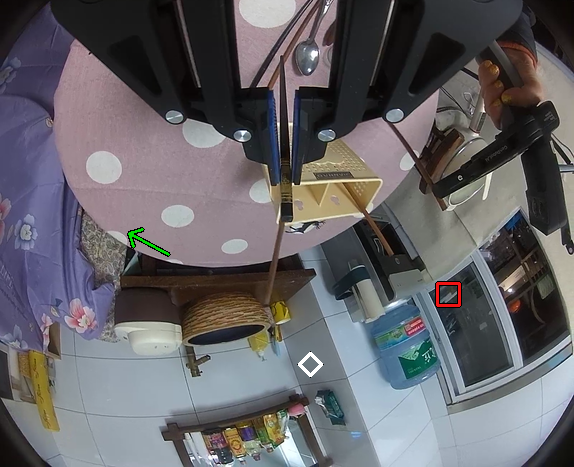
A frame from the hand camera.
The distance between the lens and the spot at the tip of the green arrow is 394 mm.
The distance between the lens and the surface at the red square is 910 mm.
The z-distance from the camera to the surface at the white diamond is 972 mm.
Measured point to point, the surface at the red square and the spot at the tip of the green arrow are 1349 mm apart.
